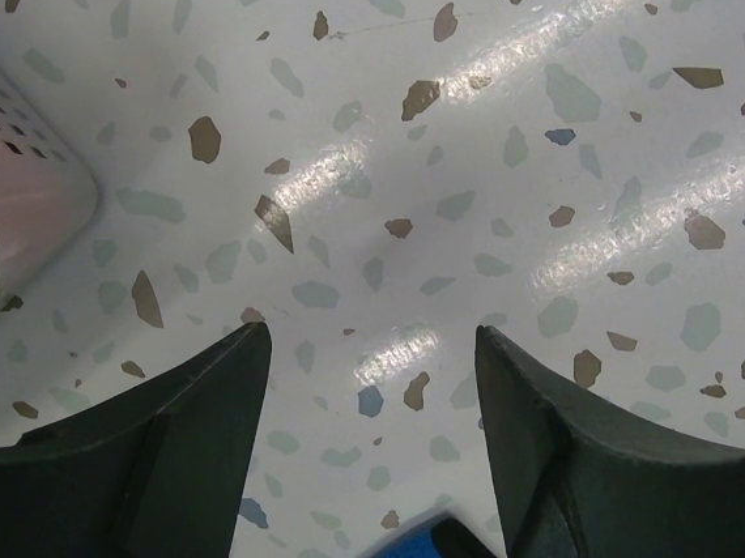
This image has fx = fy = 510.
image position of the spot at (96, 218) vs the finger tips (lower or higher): higher
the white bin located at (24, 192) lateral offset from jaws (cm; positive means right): -11.2
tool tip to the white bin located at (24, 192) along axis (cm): 4.2
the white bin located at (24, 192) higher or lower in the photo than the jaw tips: higher
